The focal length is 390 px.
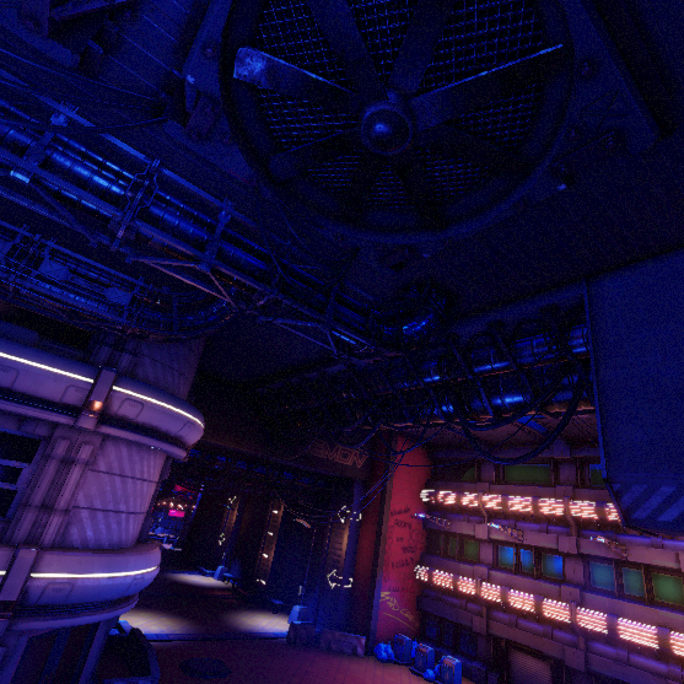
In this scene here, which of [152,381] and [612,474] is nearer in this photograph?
[612,474]

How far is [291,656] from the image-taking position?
791 inches

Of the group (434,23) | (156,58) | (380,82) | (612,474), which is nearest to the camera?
(434,23)

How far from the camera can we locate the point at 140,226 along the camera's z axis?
19.5 ft

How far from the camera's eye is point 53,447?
1094cm

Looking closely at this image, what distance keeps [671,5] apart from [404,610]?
28.8 m

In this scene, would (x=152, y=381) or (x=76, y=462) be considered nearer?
(x=76, y=462)

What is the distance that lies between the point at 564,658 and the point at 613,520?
6.83m

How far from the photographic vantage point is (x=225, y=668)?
1712 centimetres

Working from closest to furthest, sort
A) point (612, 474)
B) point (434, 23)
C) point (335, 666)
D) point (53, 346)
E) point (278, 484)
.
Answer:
1. point (434, 23)
2. point (612, 474)
3. point (53, 346)
4. point (335, 666)
5. point (278, 484)

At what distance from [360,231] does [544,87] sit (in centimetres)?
364

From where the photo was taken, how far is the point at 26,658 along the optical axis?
1037 cm

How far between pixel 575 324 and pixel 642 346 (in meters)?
2.90

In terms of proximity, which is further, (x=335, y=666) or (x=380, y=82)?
(x=335, y=666)

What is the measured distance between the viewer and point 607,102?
4.52 metres

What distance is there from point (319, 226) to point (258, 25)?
3.09m

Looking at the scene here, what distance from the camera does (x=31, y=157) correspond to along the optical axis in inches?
208

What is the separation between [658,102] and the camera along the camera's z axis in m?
4.67

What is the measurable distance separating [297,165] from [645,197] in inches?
245

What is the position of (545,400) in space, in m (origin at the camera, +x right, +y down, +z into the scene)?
(6.00, 1.73, 11.42)

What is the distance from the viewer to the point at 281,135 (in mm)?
6473

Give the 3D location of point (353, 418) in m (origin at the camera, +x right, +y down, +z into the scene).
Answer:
(0.53, 3.46, 17.91)

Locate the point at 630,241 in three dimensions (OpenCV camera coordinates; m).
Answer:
(5.96, -2.08, 7.95)
